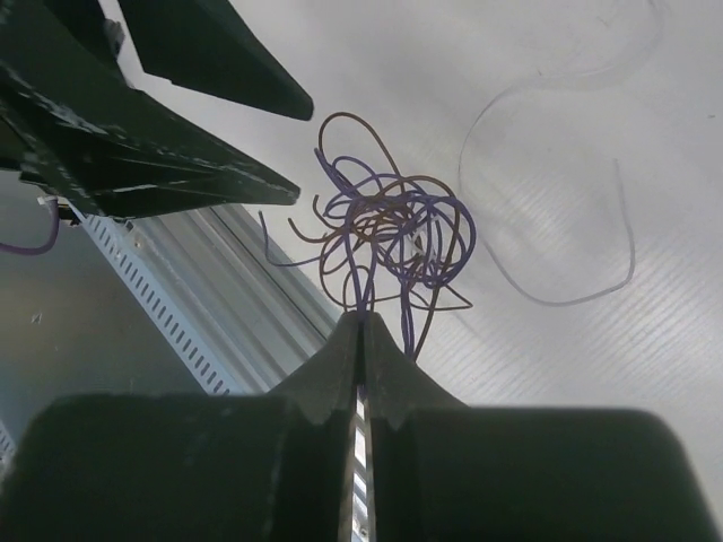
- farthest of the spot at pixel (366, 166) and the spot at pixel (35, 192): The spot at pixel (35, 192).
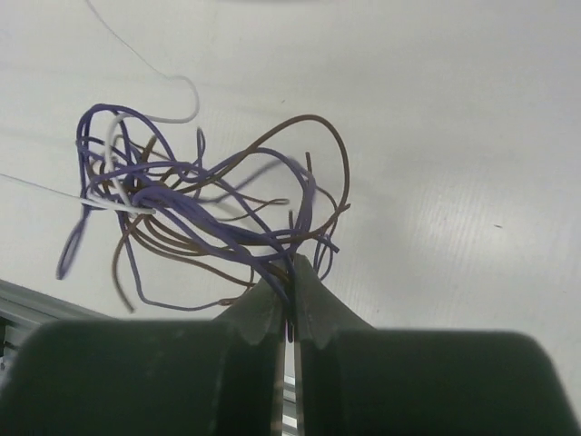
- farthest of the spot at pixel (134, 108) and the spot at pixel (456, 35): The spot at pixel (134, 108).
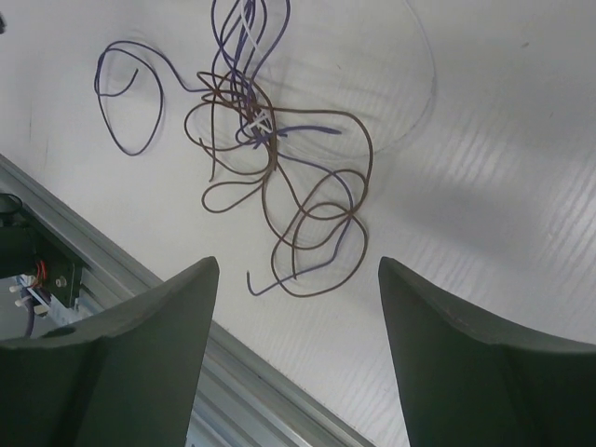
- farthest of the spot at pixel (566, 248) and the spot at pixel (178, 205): The spot at pixel (178, 205).
